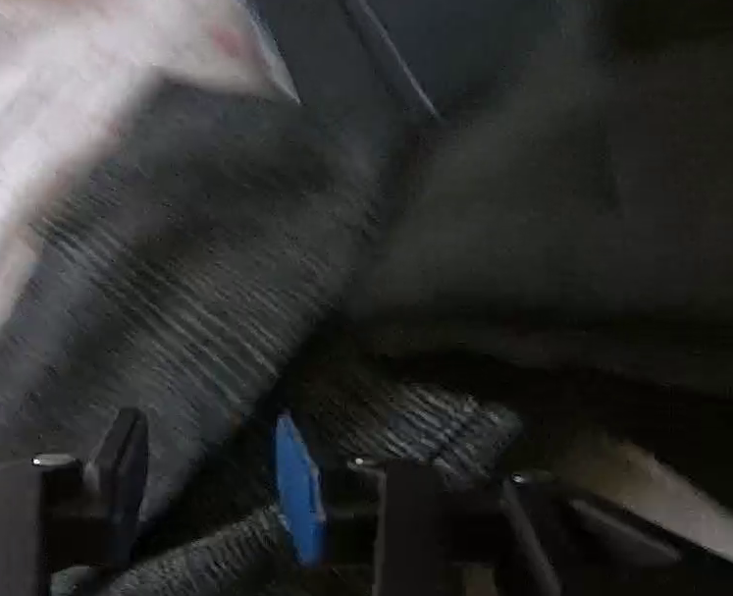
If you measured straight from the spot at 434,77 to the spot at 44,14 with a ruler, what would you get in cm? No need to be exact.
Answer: 31
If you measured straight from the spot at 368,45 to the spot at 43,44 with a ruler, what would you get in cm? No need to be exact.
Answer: 25
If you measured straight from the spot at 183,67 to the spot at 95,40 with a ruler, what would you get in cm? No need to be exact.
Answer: 9
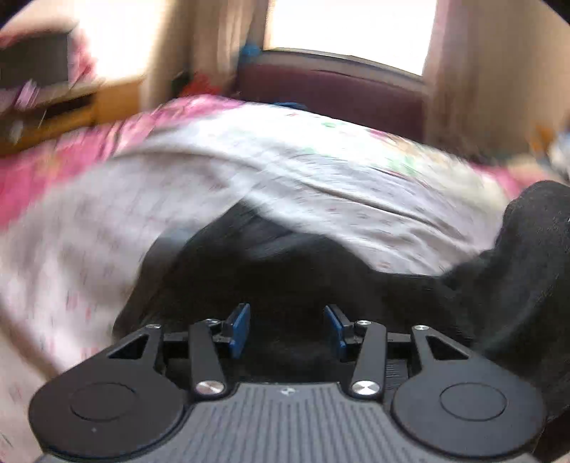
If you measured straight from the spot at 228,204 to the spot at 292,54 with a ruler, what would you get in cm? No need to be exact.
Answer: 216
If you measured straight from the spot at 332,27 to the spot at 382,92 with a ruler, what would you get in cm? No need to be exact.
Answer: 79
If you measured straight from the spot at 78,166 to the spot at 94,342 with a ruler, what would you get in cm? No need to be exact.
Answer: 43
